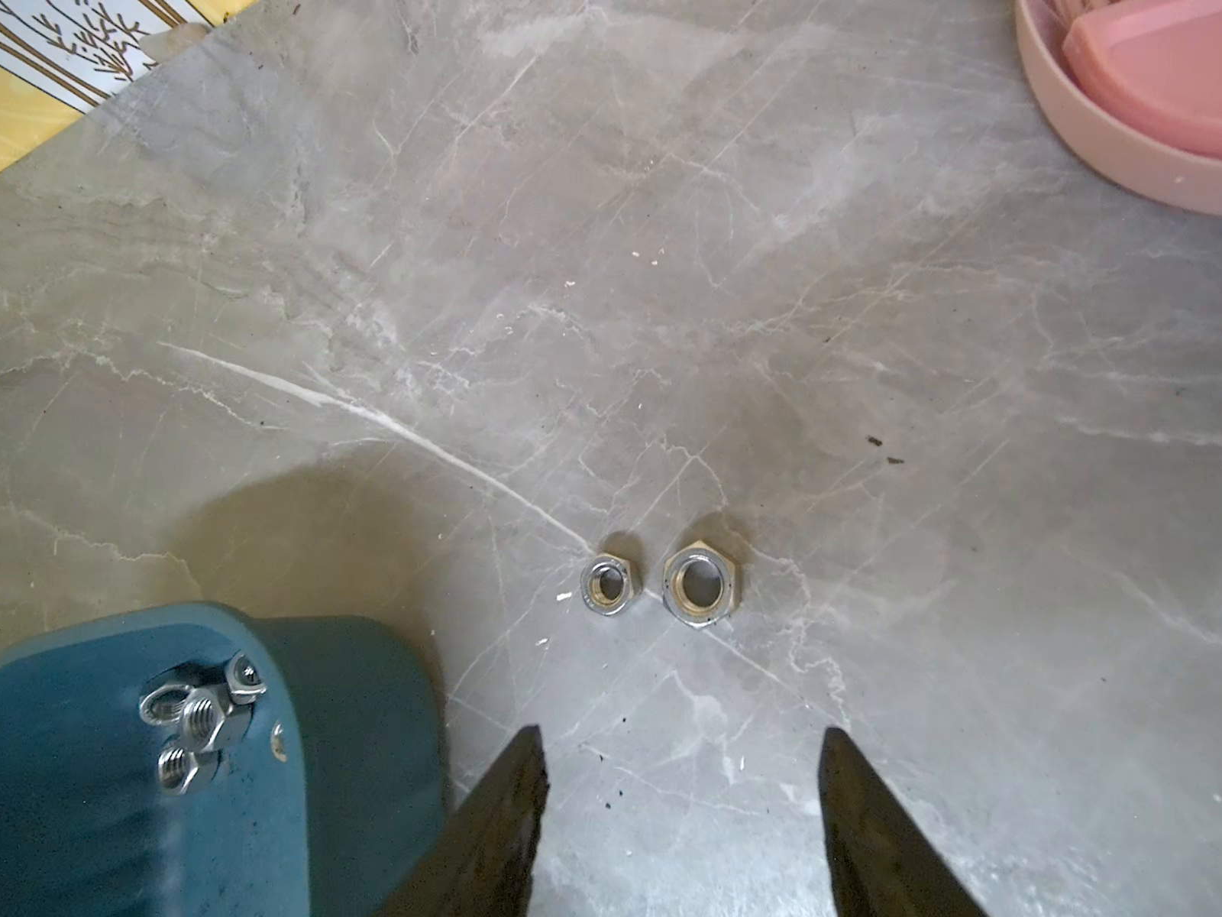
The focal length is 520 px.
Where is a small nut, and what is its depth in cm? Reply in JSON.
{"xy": [185, 769], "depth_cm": 21.7}
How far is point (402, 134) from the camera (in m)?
0.252
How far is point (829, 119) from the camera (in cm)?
19.3
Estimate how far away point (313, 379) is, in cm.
24.4
